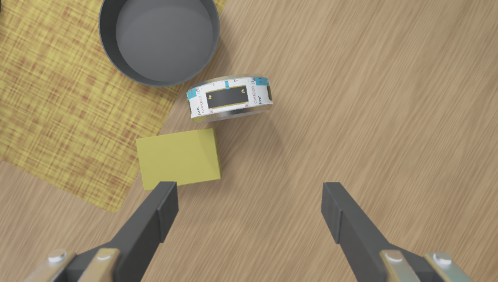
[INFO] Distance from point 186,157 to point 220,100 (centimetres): 9 centimetres
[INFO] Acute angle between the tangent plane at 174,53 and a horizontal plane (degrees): 0°
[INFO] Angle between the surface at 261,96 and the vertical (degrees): 46°
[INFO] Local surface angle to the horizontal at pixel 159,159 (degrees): 0°
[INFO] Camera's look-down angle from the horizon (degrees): 86°
